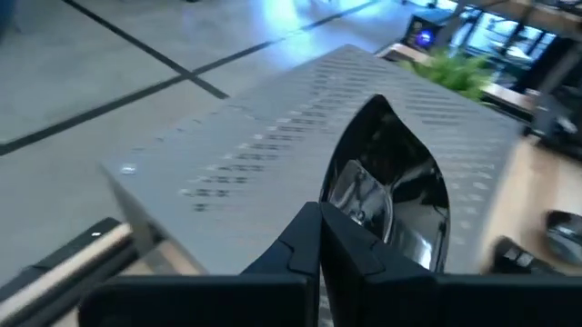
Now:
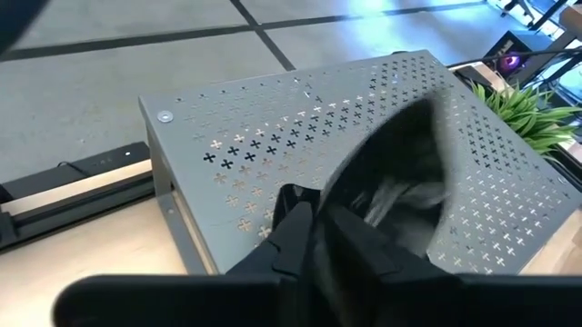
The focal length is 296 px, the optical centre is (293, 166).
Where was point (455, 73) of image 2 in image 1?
[382, 58]
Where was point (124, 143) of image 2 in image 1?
[87, 226]
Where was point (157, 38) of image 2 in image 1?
[92, 113]
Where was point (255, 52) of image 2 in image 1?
[194, 98]
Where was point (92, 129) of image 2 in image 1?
[48, 225]
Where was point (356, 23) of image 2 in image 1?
[280, 44]
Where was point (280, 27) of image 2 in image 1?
[211, 69]
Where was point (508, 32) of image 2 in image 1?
[412, 15]
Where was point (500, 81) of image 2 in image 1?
[421, 54]
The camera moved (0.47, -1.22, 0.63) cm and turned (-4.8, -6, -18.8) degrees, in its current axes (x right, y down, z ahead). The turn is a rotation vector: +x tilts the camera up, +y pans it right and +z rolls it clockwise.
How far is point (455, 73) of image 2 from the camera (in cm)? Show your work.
In image 1: (382, 58)
Lens distortion: small
With the camera's turn undone = (382, 58) rotated by (4.8, 6, 18.8) degrees = (457, 67)
Disparity in y = 67 − 73 = -6 px, too small to triangulate
Depth ≈ 58.6 cm
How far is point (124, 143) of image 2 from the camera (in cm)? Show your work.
In image 1: (87, 226)
Lens distortion: small
With the camera's turn undone = (87, 226) rotated by (4.8, 6, 18.8) degrees = (127, 138)
Disparity in y = 138 − 143 = -5 px, too small to triangulate
Depth ≈ 125.4 cm
